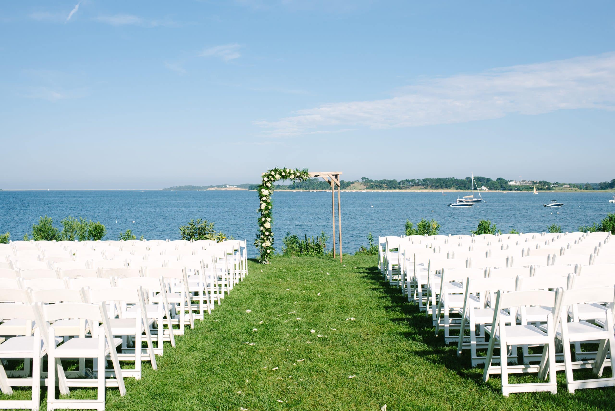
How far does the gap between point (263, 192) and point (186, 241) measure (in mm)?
3336

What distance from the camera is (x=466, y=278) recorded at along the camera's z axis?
5176 millimetres

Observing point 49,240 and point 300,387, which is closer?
point 300,387

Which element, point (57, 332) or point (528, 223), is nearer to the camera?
point (57, 332)

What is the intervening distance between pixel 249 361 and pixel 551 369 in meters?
3.12

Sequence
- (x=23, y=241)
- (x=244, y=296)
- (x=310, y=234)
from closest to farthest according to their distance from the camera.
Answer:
(x=244, y=296), (x=23, y=241), (x=310, y=234)

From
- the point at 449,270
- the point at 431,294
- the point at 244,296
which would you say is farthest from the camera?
the point at 244,296

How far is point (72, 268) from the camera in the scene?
5.87 metres

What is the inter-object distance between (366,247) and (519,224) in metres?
29.0

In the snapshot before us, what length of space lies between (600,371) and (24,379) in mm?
5551

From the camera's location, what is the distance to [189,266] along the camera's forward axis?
22.5 ft

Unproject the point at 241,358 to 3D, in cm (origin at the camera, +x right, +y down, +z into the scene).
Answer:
(-80, 184, 509)

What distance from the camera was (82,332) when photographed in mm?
4324

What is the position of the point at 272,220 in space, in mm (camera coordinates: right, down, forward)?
(-1168, 494, 14047)

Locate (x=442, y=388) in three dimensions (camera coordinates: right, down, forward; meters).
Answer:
(1.32, 1.77, 4.11)

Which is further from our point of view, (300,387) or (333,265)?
(333,265)

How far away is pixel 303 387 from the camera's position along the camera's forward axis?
4.25m

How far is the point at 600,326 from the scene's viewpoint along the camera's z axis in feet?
16.4

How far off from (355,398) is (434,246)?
488 cm

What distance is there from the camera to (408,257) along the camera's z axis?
842 cm

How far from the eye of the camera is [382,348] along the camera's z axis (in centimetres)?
529

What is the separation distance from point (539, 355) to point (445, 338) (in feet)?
3.74

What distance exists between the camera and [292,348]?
17.7 feet
